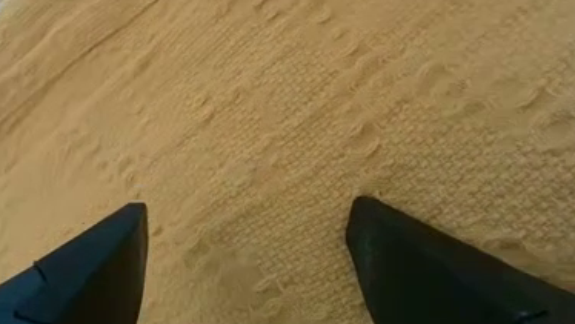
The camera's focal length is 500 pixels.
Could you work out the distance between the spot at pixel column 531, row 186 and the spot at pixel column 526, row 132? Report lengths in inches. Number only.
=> 0.4
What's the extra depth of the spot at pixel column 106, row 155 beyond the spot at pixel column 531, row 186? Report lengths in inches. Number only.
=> 2.0
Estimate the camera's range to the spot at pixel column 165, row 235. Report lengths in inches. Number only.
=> 5.6
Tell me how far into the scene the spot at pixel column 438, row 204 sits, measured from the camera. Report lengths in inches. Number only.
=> 4.5
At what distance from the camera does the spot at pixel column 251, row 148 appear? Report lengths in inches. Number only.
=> 5.3
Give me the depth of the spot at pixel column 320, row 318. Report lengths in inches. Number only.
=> 4.7
